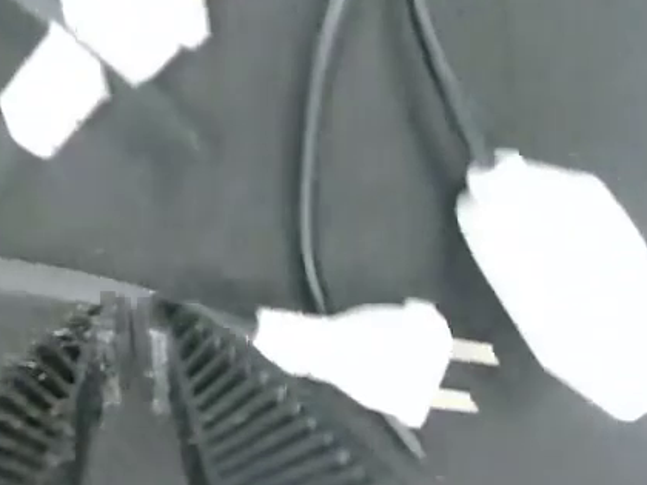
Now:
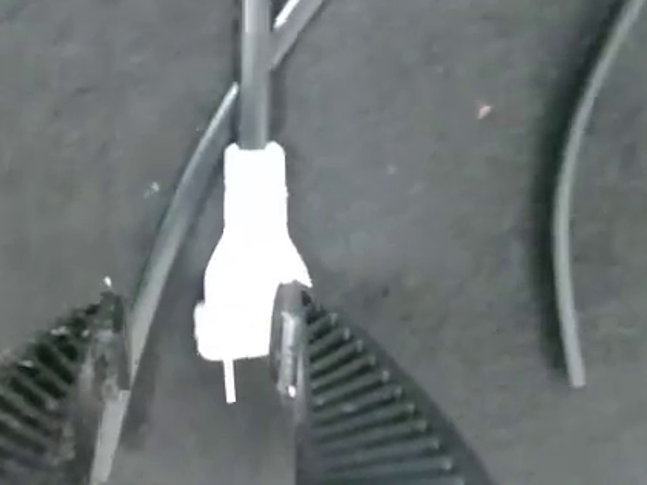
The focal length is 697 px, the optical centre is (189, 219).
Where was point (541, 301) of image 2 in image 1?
hidden
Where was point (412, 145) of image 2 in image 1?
hidden
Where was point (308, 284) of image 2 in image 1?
hidden
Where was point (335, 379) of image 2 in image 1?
on the gripper
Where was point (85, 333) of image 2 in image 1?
on the gripper
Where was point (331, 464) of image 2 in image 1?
on the gripper
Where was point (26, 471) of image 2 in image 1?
on the gripper
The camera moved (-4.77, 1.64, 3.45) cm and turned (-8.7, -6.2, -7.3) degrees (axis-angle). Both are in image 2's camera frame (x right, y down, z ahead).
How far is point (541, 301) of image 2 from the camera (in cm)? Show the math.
Same point in image 1: hidden, so can't triangulate
Estimated depth ≈ 13.5 cm
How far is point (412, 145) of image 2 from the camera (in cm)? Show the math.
Same point in image 1: hidden, so can't triangulate
Estimated depth ≈ 12.2 cm
